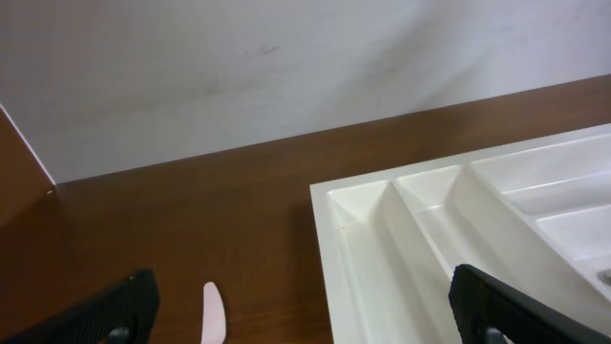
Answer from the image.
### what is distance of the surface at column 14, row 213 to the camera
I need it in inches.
Its depth is about 22.3 in.

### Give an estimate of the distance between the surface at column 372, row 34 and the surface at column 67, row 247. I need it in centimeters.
It comes to 58.3 cm.

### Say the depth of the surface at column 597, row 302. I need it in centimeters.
Approximately 19.6 cm.

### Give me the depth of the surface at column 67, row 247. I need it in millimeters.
Maybe 442 mm.

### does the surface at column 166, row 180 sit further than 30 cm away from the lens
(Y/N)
Y

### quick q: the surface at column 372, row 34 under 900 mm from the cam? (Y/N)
Y

